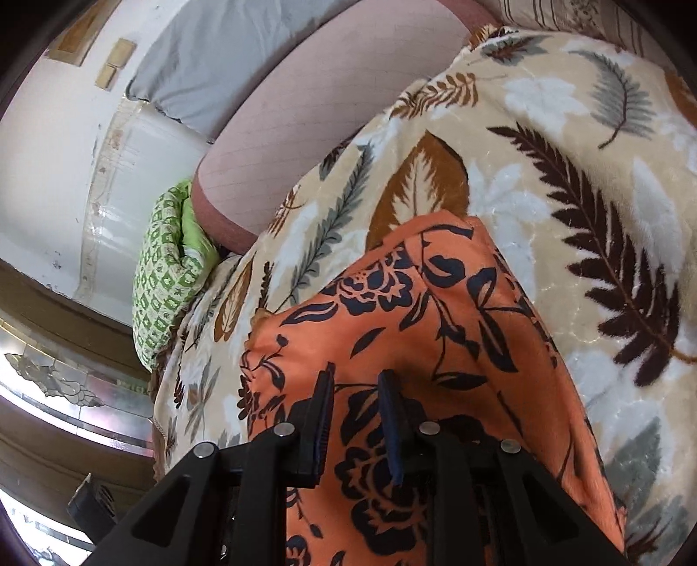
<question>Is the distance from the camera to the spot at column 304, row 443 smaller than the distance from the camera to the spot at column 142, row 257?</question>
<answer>yes</answer>
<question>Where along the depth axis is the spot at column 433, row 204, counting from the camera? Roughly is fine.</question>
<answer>21 centimetres</answer>
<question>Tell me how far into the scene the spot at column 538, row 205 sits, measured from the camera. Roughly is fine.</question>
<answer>14 centimetres</answer>
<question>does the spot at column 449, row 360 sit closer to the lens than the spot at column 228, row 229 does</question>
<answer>yes</answer>
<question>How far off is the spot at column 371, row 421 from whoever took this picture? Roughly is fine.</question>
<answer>12 centimetres</answer>
